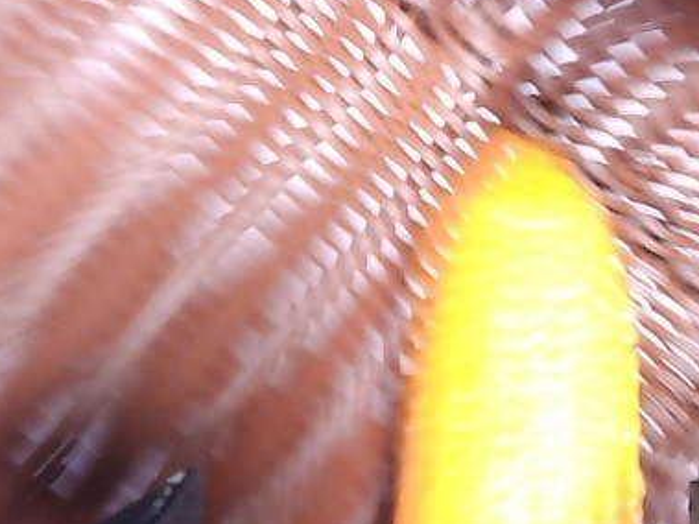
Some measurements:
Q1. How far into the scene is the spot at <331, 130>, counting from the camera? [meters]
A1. That's 0.180 m.

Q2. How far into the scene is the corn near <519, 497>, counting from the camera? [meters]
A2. That's 0.122 m.

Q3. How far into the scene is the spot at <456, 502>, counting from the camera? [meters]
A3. That's 0.123 m.

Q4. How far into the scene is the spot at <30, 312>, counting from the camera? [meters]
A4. That's 0.155 m.

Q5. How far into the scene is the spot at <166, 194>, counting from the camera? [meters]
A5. That's 0.169 m.

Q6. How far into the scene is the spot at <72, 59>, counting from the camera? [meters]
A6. That's 0.173 m.

